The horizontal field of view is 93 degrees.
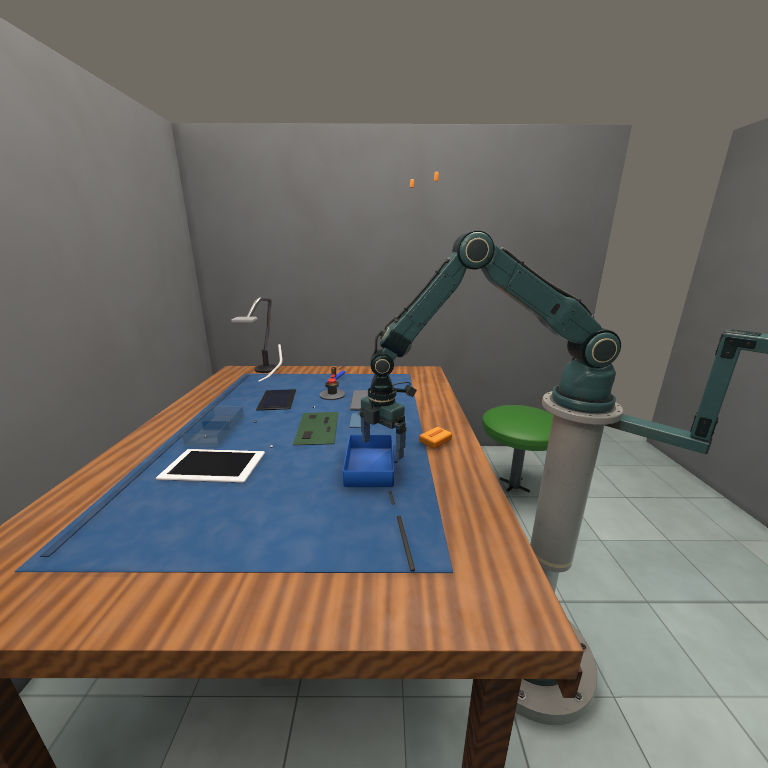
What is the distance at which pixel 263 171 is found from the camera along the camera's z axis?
195.4cm

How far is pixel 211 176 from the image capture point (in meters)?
1.962

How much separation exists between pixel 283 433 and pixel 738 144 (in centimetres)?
275.1

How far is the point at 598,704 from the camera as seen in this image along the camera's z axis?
107.7 cm

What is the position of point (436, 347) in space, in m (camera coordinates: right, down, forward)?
(0.332, -0.231, 2.285)

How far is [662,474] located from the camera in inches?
86.89

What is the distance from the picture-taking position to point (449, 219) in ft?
6.677

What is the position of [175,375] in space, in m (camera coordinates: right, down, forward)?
(-1.111, -0.045, 1.925)

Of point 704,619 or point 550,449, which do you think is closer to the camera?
point 550,449

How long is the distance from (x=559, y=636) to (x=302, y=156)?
87.65 inches

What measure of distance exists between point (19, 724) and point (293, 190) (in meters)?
2.161

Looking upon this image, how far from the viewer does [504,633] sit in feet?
1.733

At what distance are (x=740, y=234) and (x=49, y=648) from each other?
9.795ft

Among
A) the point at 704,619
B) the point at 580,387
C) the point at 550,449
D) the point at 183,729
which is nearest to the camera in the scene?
the point at 580,387

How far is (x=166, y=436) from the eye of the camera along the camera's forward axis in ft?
3.583

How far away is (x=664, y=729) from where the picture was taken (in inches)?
40.19

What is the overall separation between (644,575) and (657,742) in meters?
0.645

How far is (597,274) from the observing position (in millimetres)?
2136

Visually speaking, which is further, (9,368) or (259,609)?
(9,368)

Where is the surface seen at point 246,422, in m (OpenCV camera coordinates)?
(-0.448, 0.125, 1.178)

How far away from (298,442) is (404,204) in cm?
155.7

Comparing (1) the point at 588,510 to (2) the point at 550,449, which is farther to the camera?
(1) the point at 588,510

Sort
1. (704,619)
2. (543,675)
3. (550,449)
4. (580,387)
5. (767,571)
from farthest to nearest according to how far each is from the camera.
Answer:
(767,571)
(704,619)
(550,449)
(580,387)
(543,675)
